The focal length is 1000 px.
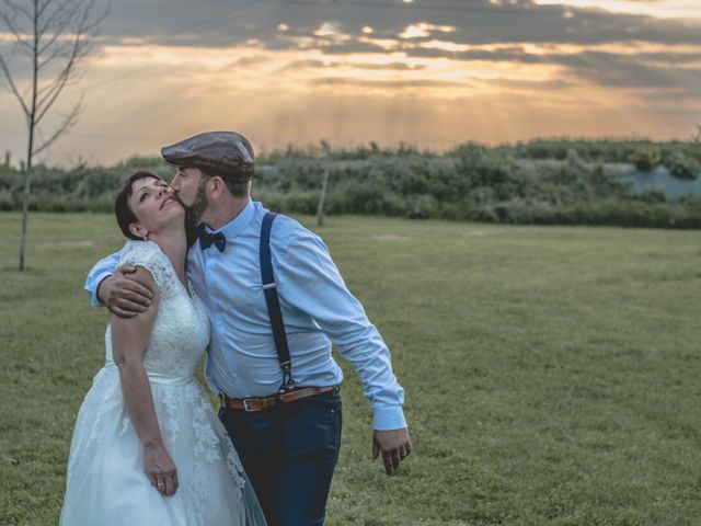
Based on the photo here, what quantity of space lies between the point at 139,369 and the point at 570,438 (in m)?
5.48

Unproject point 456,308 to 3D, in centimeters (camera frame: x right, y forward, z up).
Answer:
(151, 1421, -65)

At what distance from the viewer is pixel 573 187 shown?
31.9 meters

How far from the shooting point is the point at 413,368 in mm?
10609

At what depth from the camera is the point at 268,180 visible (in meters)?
35.2

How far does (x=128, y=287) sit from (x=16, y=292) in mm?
12461

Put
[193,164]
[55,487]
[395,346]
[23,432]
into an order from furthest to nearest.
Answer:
[395,346] → [23,432] → [55,487] → [193,164]

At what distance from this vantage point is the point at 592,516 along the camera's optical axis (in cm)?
643

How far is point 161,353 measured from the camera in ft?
11.8

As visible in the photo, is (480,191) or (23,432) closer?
(23,432)

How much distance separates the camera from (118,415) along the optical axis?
3.56m

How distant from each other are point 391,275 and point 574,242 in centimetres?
748

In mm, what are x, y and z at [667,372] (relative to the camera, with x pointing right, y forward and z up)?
(3403, 10703, -1170)

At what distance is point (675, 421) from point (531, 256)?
37.4 ft

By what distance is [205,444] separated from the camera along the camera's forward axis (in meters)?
3.75

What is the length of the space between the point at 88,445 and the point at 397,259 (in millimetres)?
16045

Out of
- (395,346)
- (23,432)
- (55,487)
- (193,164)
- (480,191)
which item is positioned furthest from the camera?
(480,191)

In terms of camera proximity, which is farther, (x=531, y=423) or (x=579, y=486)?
(x=531, y=423)

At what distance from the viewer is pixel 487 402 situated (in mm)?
9281

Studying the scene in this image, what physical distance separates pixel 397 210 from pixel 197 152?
2794 centimetres

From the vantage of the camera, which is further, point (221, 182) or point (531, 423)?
point (531, 423)

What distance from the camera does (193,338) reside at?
3611mm

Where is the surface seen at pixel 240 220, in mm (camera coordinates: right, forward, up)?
(-404, 3664, 155)
